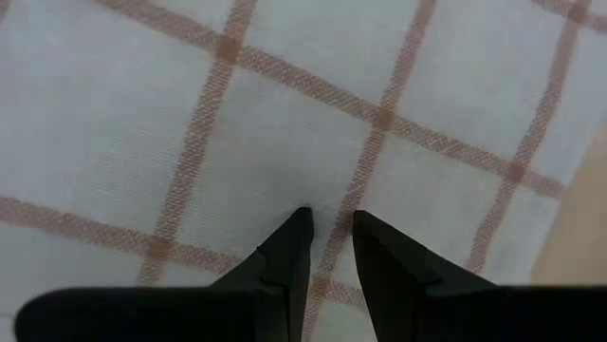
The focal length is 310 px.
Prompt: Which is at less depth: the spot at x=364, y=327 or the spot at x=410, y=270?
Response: The spot at x=410, y=270.

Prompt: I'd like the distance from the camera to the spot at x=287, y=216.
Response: 10.9 centimeters.

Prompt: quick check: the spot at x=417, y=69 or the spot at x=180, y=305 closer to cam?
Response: The spot at x=180, y=305.

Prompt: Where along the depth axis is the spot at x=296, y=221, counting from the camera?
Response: 9.4 centimeters.

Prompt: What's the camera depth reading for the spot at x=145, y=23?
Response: 9.1 centimeters.

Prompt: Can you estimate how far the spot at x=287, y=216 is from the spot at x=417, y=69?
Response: 7.0 centimeters.

